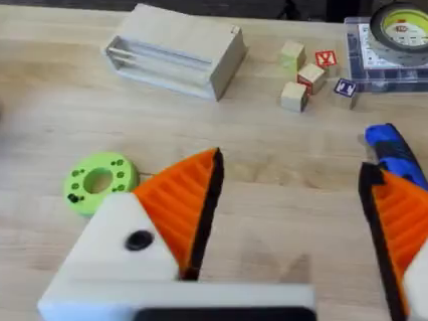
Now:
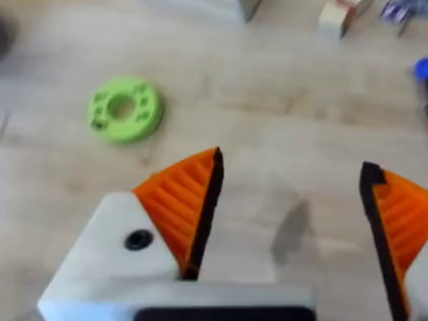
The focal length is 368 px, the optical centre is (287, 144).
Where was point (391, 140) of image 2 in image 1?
[349, 199]
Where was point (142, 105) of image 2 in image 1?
[118, 178]
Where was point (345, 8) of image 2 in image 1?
[303, 86]
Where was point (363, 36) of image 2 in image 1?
[319, 110]
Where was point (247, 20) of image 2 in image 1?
[218, 99]
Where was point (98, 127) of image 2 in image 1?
[74, 201]
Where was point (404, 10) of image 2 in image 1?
[352, 87]
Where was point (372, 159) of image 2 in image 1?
[334, 217]
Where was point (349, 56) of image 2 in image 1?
[308, 127]
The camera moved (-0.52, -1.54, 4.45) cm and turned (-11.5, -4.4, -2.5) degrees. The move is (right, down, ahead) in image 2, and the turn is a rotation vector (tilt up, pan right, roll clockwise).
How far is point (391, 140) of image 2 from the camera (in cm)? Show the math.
Same point in image 1: (349, 199)
Lens distortion: small
With the camera's turn undone = (349, 199) rotated by (11.5, 4.4, 2.5) degrees = (377, 128)
Shift in x = 377 - 391 = -14 px
Pixels from centre = 377 - 287 = 90 px
Depth = (focal length · move right - pixels from centre · move ahead) / shift = (368 · (-0.52) - 90 · 4.45) / (-14) = (-191.36 - 400.5) / (-14) = -591.86 / (-14) = 42.3 cm
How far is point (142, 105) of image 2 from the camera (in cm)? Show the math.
Same point in image 1: (118, 178)
Lens distortion: small
With the camera's turn undone = (118, 178) rotated by (11.5, 4.4, 2.5) degrees = (151, 97)
Shift in x = 151 - 142 = 9 px, too small to triangulate
Estimated depth ≈ 44.7 cm
